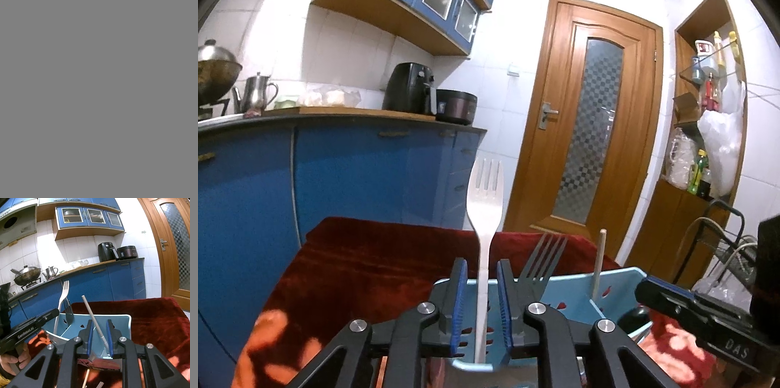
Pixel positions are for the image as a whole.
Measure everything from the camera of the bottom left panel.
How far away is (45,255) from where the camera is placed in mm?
973

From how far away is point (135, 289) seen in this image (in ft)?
3.907

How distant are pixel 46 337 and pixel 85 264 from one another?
0.884 m

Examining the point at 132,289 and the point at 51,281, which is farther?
the point at 132,289

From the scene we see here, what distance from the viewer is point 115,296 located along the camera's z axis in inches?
38.93

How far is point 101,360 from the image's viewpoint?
4.38 inches

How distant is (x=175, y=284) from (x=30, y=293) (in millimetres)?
1651

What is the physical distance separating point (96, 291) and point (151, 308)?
0.598 m

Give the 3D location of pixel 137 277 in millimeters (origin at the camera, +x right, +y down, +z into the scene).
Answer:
(613, -226, 1185)

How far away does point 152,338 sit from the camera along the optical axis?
170 millimetres

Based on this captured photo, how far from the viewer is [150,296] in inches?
52.33

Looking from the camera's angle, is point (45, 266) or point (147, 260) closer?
point (45, 266)

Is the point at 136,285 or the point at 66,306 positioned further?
the point at 136,285

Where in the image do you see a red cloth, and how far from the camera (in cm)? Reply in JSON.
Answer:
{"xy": [157, 315], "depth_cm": 24.0}

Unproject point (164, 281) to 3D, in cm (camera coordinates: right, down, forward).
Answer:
(101.9, -19.0, 102.6)

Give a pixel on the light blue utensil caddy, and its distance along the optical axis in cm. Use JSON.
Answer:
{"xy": [126, 319], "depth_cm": 13.2}

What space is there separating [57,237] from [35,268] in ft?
1.803

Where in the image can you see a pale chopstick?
(94, 319)

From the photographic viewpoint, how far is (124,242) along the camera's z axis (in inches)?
53.68

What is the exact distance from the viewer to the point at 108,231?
1202mm
